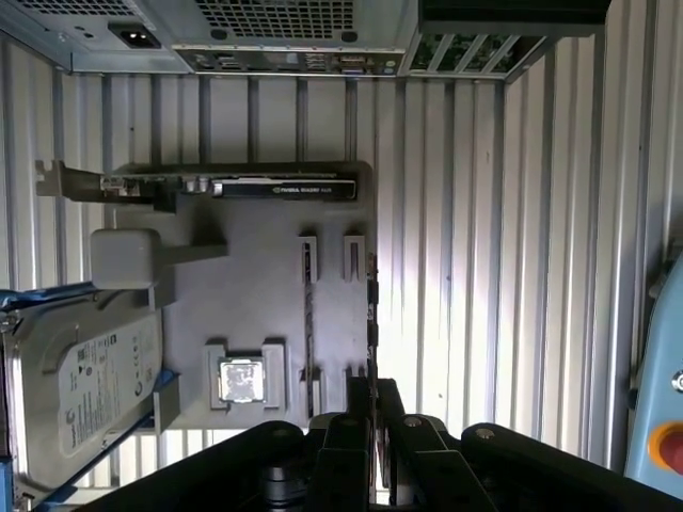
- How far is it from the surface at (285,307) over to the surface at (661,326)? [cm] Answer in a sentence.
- A string stretched from the surface at (285,307) to the surface at (661,326) would measure 28.7 cm.
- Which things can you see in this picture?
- There is a hard drive, a grey holder with computer parts, a black gripper, a metal computer case, a ridged metal surface and a blue box with a red button.
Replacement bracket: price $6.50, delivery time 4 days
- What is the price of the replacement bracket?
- $6.50
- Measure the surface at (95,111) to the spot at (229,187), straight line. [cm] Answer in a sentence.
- Measured in 3D, the distance from the surface at (95,111) to the spot at (229,187) is 16.5 cm.
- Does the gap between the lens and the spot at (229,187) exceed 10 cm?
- Yes.
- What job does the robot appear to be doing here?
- It seems to be handling computer parts, placing them in or taking them from a grey holder.
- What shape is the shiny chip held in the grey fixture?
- It is roughly square.
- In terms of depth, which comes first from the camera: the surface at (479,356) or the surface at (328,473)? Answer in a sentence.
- In the depth comparison of the surface at (479,356) and the surface at (328,473), the closer one is the surface at (328,473).
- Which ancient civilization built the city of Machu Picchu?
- The Inca
